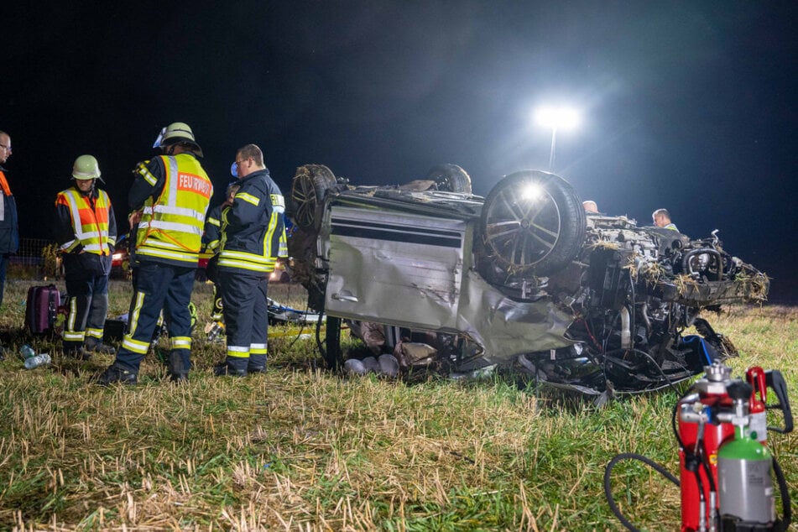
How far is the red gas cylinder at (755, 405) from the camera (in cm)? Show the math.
Opposite edges: (756, 366), (762, 443)
Actual size ≈ 23.8 cm
Apparent size = √((762 − 756)² + (443 − 366)²) = 77 px
Focal length ≈ 570 px
Depth = focal length × actual size / apparent size = 570 × 23.8 / 77 = 176.2 cm
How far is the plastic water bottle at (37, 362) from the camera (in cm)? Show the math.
Opposite edges: (23, 365), (51, 357)
Actual size ≈ 24.7 cm
Apparent size = √((51 − 23)² + (365 − 357)²) = 29 px
Depth = focal length × actual size / apparent size = 570 × 24.7 / 29 = 485.5 cm
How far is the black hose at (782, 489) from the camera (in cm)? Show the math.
Opposite edges: (776, 459), (778, 531)
Actual size ≈ 24.6 cm
Apparent size = √((778 − 776)² + (531 − 459)²) = 72 px
Depth = focal length × actual size / apparent size = 570 × 24.6 / 72 = 194.8 cm
